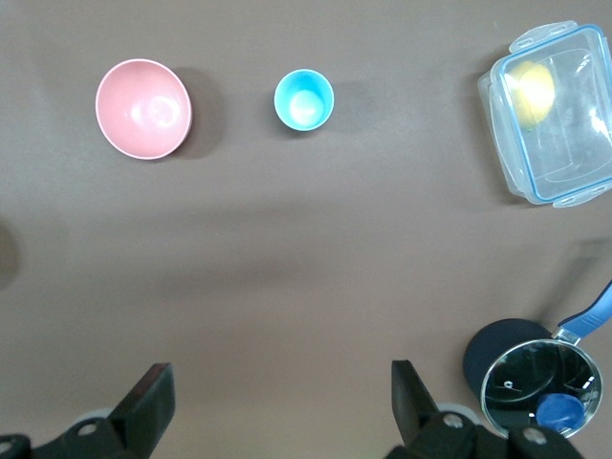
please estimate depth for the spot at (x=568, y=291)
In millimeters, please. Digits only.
595

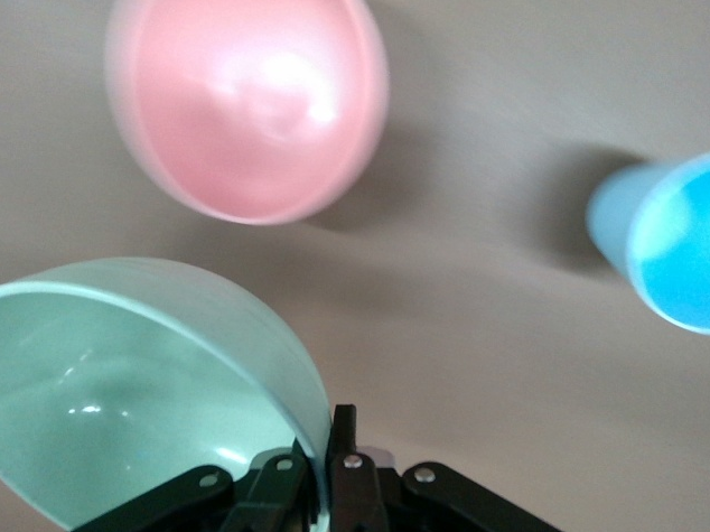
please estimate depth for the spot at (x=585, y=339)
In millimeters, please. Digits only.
280

